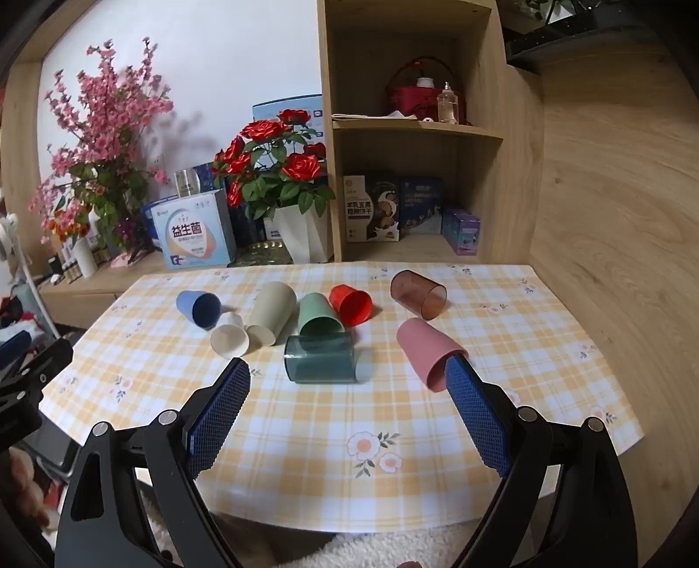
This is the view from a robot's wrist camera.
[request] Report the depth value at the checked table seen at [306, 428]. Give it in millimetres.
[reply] 308 mm
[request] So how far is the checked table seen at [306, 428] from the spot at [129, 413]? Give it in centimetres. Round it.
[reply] 30 cm
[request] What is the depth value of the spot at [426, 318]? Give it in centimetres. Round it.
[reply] 48 cm
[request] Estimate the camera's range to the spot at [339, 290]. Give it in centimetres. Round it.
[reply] 49 cm
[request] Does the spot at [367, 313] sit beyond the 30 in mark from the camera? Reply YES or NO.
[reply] NO
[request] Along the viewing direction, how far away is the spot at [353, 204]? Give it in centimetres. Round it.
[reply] 82 cm
